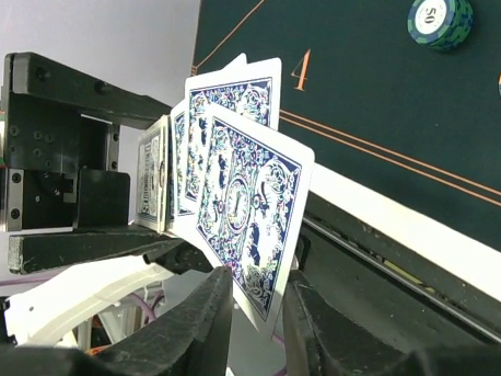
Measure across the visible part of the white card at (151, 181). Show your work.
Physical size ≈ 6.4 cm
Opposite edges: (150, 228), (154, 124)
Size in pixels = sqrt((154 - 150)^2 + (228 - 124)^2) = 104 px
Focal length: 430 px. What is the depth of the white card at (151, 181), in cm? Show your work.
Depth = focal length * physical size / size in pixels = 430 * 6.4 / 104 = 26.5 cm
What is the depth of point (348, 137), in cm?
43.2
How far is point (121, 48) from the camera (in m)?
0.657
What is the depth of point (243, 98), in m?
0.167
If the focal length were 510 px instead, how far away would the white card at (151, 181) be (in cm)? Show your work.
Depth = focal length * physical size / size in pixels = 510 * 6.4 / 104 = 31.4 cm
